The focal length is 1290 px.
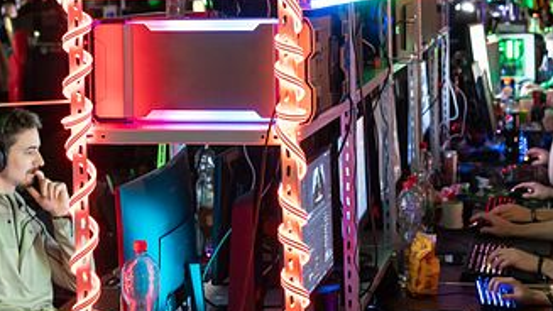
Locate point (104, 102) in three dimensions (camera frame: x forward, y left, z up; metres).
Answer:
(2.72, 0.36, 0.11)

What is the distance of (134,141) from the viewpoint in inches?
105

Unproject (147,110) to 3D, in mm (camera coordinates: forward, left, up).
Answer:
(2737, 272, 95)

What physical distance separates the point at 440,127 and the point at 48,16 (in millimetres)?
8542

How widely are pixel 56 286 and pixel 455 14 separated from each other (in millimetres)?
5622

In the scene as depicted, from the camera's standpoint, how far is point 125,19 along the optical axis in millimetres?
2743

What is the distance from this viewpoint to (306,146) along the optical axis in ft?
10.2

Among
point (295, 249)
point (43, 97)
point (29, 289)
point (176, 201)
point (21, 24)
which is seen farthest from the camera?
point (21, 24)

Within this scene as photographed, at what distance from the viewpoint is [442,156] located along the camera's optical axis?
639cm

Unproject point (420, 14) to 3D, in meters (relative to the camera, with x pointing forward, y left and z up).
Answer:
(5.46, -0.61, 0.60)

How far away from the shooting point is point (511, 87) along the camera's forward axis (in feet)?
32.6

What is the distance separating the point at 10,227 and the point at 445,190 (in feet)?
7.50

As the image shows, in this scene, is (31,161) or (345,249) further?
(31,161)

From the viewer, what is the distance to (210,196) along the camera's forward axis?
4138 millimetres

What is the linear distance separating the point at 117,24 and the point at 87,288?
549 mm

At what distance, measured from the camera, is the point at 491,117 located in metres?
7.80

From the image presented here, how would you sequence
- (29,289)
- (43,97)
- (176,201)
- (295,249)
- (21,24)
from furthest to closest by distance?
(21,24) → (43,97) → (29,289) → (176,201) → (295,249)

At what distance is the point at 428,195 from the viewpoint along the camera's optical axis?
5105 millimetres

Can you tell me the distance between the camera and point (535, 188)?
6034 millimetres

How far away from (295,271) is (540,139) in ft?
18.2

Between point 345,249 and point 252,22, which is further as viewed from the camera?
point 345,249

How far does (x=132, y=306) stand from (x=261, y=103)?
0.57 meters

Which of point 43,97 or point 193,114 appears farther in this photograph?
point 43,97
